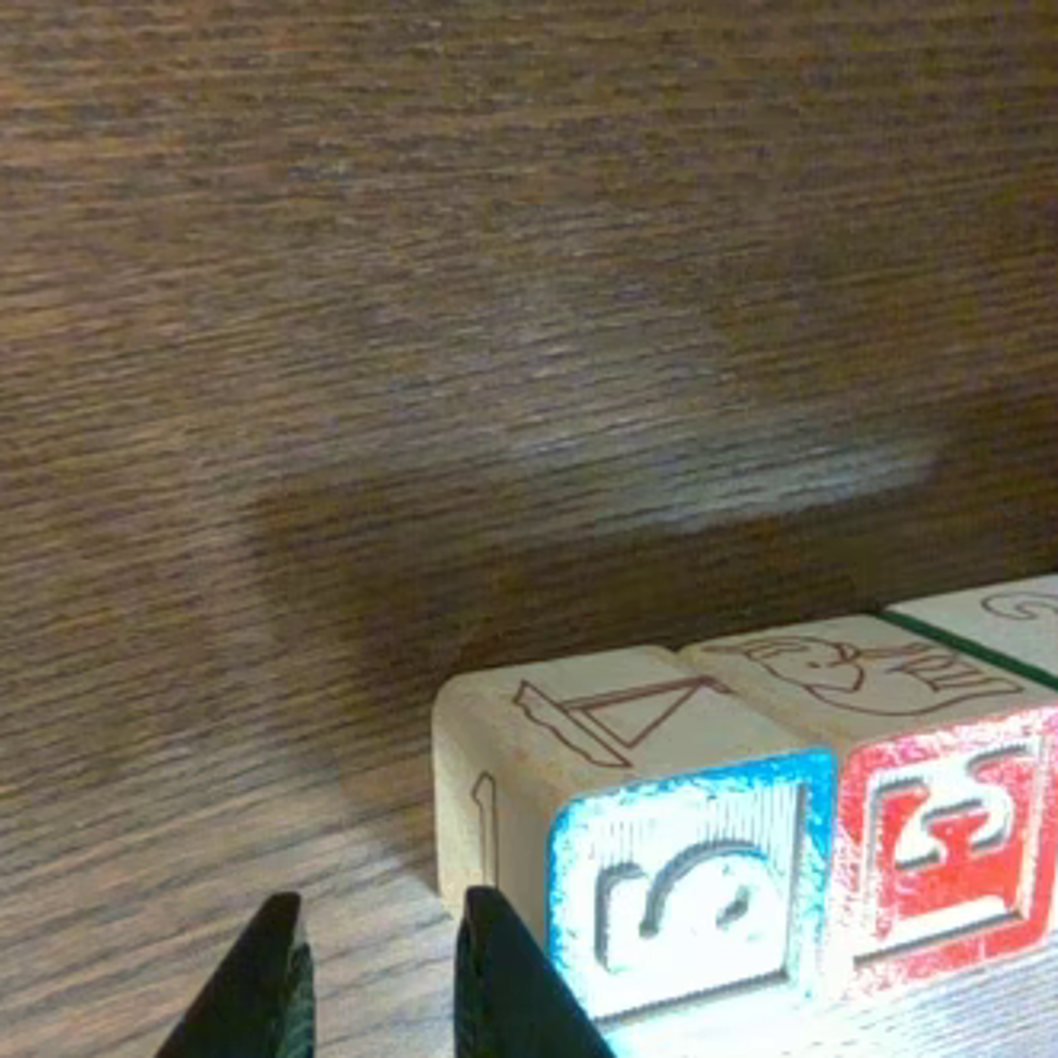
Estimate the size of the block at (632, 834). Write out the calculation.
Physical size ≈ 4.1 cm
Edges: (439, 834), (829, 834)
Size in pixels = 829 - 439 = 390 px
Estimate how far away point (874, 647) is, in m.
0.121
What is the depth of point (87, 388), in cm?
9.9
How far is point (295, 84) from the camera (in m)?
0.097
